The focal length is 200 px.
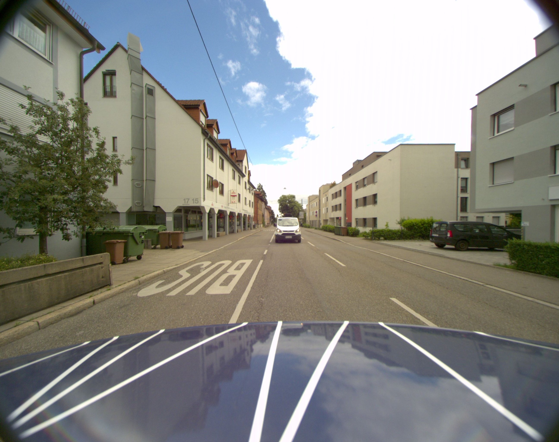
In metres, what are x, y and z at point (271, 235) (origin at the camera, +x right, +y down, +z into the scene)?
(-1.21, 1.55, 25.18)

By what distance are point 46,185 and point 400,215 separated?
23480 mm

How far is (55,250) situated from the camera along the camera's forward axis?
6751mm

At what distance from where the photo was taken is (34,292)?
326cm

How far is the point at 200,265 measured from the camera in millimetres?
8172

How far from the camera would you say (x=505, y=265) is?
24.4 ft

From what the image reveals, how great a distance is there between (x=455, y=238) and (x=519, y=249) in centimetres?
486

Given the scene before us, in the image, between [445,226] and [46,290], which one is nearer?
[46,290]

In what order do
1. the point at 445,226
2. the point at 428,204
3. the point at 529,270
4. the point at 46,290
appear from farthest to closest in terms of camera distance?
the point at 428,204, the point at 445,226, the point at 529,270, the point at 46,290

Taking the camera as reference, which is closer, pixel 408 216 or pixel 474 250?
pixel 474 250

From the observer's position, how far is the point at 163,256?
9943mm

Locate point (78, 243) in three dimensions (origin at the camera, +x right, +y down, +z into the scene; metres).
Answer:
(-7.71, 0.78, 7.49)

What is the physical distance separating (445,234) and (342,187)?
2898 cm

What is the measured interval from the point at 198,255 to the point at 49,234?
5445 millimetres

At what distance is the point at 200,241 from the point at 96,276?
13.6 meters

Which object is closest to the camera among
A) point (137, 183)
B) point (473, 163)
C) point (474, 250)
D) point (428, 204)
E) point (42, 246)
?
point (42, 246)

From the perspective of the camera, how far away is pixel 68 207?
5588mm

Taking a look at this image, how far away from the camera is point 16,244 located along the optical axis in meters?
5.63

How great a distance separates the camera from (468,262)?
25.9 feet

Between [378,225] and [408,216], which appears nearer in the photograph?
[408,216]

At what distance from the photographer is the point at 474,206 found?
1344cm

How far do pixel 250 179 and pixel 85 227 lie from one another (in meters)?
38.3

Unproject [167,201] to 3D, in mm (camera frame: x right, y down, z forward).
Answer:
(-9231, -1786, 15945)
